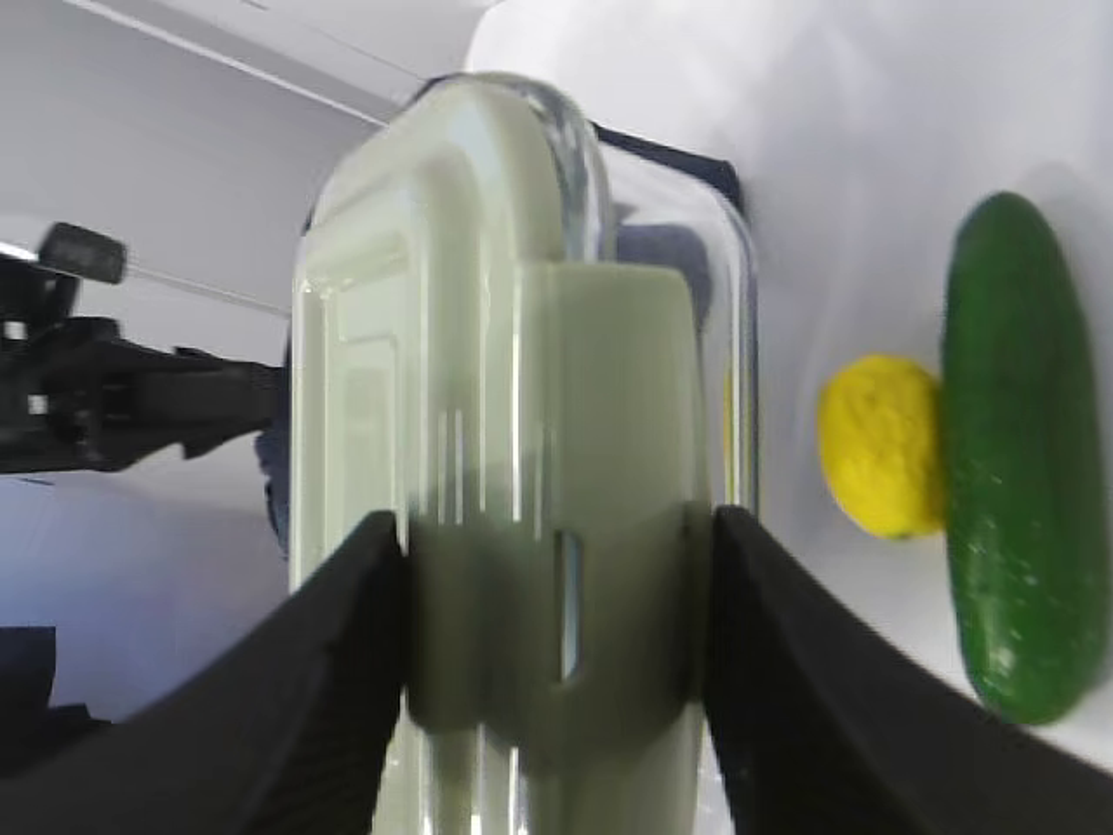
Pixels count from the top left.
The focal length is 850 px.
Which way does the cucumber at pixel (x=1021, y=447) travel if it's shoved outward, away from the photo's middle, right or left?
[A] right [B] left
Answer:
A
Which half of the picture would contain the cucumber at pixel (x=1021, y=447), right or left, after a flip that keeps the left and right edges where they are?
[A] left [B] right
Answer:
B
